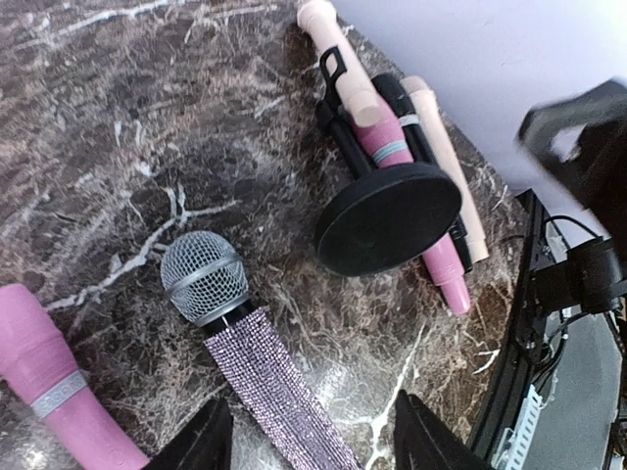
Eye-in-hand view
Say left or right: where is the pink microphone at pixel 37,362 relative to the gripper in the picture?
left
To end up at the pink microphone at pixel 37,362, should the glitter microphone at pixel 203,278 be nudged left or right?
left
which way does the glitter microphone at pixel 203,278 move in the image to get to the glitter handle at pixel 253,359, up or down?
down
